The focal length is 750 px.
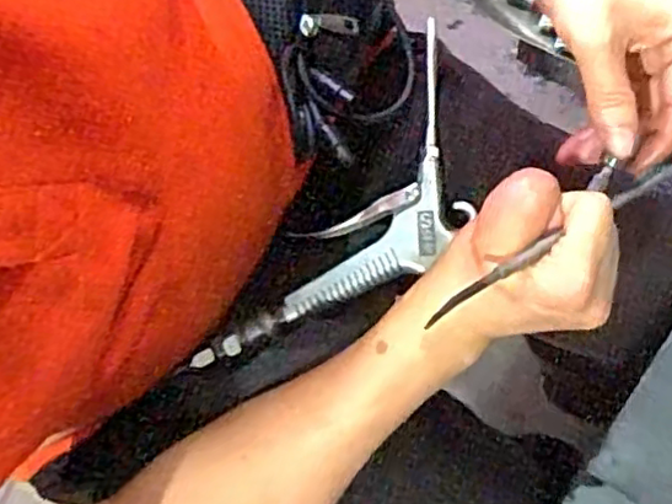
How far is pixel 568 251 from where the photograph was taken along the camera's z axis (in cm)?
32.4

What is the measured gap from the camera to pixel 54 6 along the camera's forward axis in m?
0.26

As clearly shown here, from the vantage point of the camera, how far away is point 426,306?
1.201 ft

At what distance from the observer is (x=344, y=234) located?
46.5 centimetres

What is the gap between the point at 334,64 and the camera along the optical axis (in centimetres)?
44.7

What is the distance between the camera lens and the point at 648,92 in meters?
0.35

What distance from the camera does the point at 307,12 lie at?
0.44 metres

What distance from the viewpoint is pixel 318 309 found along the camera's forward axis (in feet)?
1.48

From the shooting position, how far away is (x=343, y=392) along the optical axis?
0.38 metres
